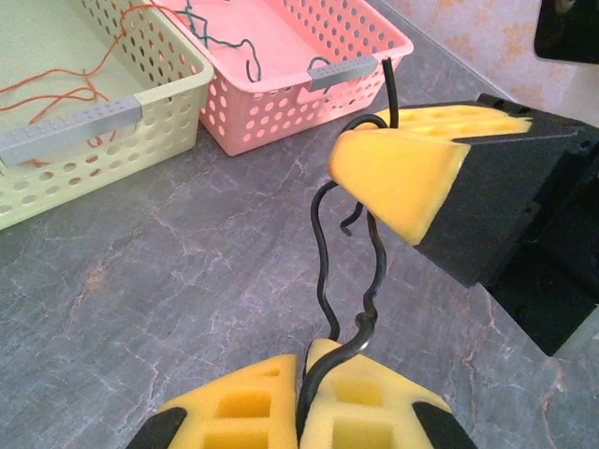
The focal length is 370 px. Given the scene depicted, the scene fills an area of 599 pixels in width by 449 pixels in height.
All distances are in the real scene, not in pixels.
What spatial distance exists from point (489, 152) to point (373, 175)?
3.3cm

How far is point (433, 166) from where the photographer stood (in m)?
0.107

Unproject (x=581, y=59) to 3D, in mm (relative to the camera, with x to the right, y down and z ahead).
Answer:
(99, -57, 126)

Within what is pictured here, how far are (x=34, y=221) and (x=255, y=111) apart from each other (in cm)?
17.8

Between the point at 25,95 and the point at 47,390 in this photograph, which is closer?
the point at 47,390

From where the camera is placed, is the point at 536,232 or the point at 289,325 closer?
the point at 536,232

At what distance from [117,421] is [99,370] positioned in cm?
3.1

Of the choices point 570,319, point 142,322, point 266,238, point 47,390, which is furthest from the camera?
point 266,238

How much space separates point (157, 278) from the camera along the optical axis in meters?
0.255

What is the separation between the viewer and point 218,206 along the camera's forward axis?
30.0 centimetres

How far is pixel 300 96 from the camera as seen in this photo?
30.9cm

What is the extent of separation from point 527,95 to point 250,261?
0.573 m

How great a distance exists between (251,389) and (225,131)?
0.265 metres

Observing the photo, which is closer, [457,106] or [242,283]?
[457,106]

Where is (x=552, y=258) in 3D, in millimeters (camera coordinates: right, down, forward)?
(87, 11, 123)

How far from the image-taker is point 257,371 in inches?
3.07

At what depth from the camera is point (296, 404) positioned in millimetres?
65

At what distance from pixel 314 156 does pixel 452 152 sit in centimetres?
26.0

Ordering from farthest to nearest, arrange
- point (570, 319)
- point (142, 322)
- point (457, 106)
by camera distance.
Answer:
point (142, 322)
point (457, 106)
point (570, 319)

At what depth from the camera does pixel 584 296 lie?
4.41 inches

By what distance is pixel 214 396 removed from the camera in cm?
6.9

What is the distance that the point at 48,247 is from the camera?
247 millimetres

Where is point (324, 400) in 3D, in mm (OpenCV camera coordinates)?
(5, 30, 63)
